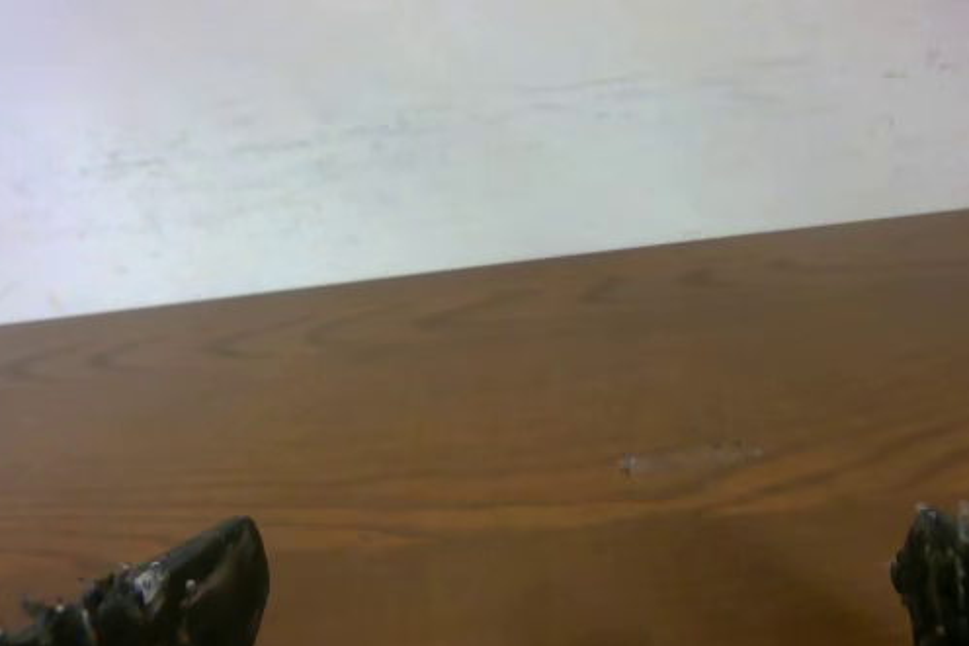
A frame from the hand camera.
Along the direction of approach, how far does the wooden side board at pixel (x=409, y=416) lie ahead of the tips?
28.6 cm ahead.
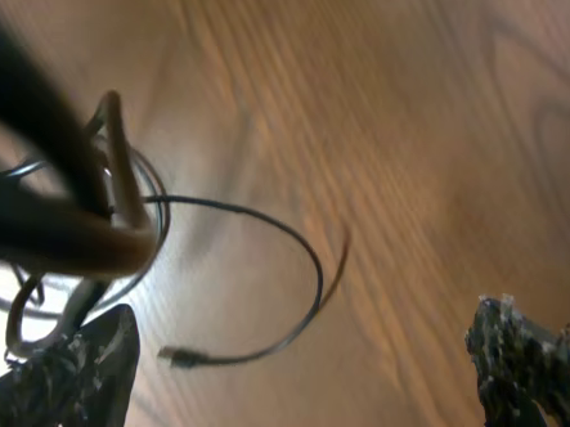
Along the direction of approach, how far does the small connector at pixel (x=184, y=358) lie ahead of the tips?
19.0 cm ahead.
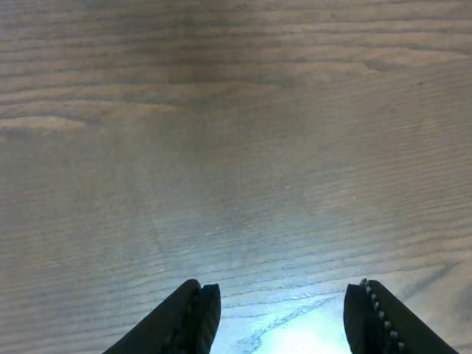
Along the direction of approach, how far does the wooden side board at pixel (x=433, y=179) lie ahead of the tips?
21.7 cm ahead.
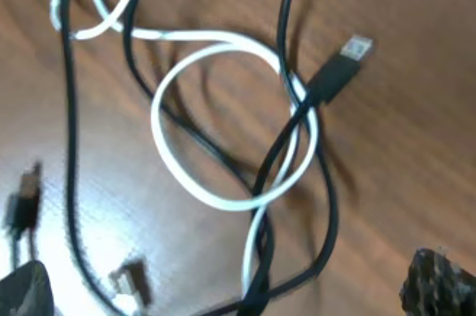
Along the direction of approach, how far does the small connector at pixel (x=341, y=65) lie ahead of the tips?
16.4 cm ahead.
